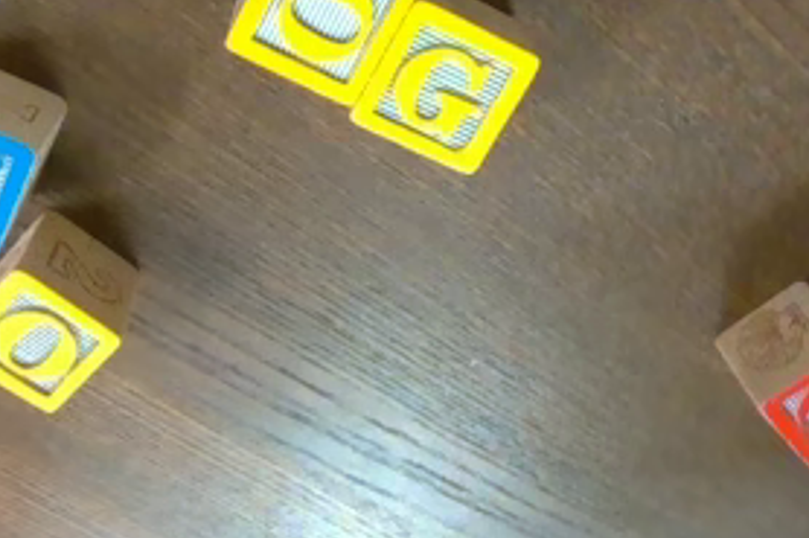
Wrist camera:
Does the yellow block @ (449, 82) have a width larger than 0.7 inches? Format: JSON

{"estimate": true}

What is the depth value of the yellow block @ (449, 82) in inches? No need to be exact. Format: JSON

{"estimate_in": 8}

